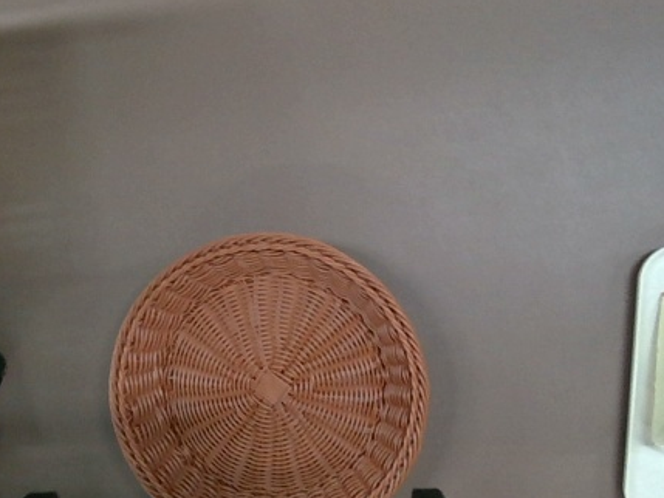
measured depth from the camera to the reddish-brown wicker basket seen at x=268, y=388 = 57.4 centimetres
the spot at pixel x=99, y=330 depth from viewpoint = 60.2 centimetres
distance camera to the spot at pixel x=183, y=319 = 58.2 centimetres
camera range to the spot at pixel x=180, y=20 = 60.5 centimetres
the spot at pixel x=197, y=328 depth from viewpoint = 58.3 centimetres
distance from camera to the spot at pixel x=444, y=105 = 58.9 centimetres
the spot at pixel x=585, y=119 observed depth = 58.1 centimetres
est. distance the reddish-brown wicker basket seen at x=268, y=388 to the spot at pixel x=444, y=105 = 32.1 centimetres
